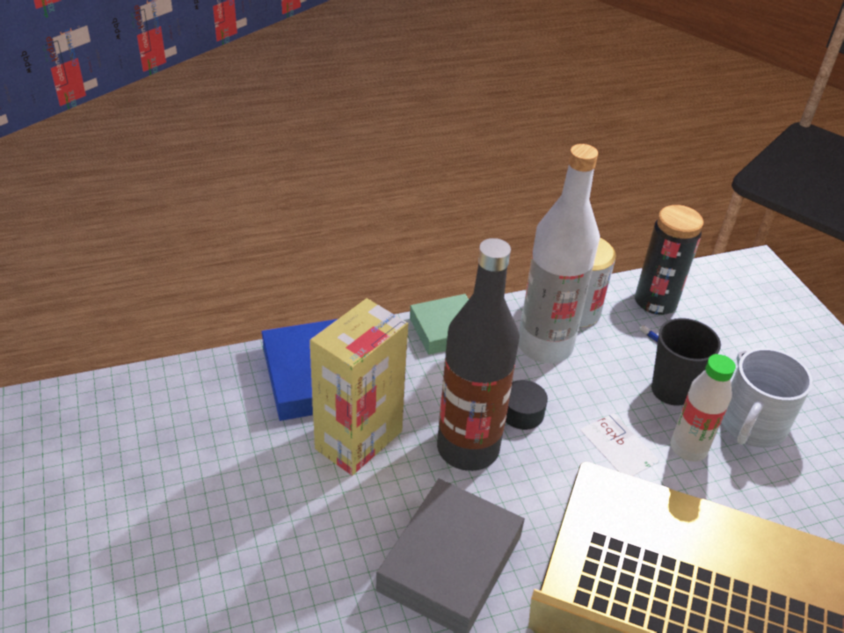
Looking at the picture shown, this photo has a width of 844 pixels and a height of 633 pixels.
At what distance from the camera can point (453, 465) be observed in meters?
1.06

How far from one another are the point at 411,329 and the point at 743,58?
303.0 cm

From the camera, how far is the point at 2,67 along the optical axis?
2907 mm

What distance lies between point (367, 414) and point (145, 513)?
10.45 inches

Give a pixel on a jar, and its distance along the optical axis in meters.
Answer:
(668, 259), 1.201 meters

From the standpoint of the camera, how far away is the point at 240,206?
9.224 feet

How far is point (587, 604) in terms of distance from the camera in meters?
0.92

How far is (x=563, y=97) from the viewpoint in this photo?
11.203 ft

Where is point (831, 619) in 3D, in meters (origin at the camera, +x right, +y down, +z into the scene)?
(0.417, 0.309, 0.926)

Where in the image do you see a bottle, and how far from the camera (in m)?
[703,410], 1.025 m

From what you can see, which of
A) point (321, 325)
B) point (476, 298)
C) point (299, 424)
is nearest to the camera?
point (476, 298)

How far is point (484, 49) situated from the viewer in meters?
3.67

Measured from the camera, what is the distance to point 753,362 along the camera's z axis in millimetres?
1120

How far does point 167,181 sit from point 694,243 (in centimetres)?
208.8

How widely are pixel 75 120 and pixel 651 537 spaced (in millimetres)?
2731

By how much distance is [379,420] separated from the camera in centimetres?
102.9

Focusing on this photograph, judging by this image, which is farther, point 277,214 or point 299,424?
point 277,214

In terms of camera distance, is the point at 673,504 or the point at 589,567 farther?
the point at 673,504

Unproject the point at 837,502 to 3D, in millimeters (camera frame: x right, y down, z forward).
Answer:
(481, 215, 1050)
